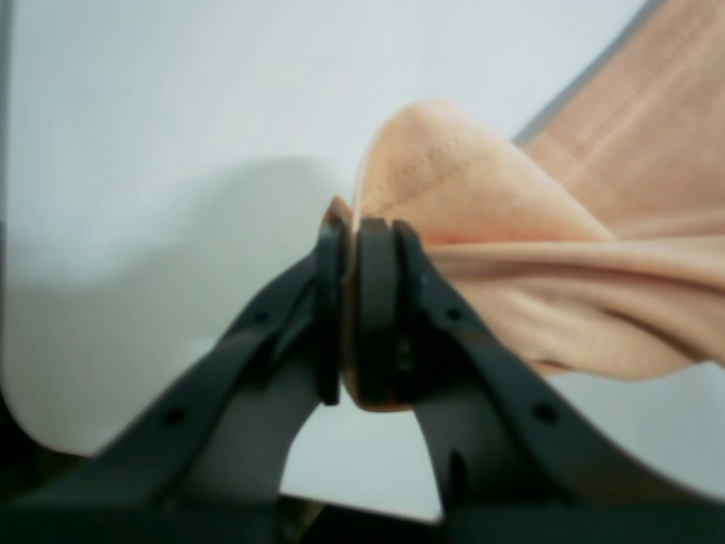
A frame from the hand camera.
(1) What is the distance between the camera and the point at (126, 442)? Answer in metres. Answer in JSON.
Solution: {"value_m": 0.057}
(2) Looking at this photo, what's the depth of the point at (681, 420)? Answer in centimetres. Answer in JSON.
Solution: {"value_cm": 15.0}
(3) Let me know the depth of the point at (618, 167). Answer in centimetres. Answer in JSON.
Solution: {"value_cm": 14.3}
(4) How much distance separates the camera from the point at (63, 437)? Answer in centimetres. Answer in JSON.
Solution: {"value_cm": 23.3}
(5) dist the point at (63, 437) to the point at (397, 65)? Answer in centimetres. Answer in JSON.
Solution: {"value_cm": 25.9}
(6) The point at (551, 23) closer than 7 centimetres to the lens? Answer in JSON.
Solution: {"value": false}
